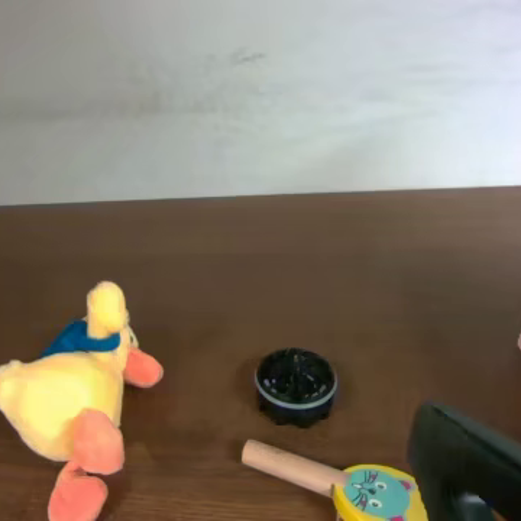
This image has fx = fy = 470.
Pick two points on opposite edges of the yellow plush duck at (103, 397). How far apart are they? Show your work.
Real size: about 10.3 cm
Edge pixels: (23, 440), (161, 367)
Size in pixels = sqrt((161 - 23)^2 + (440 - 367)^2) = 156 px
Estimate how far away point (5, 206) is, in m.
0.687
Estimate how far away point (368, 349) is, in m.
0.353
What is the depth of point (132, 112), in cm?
59.1
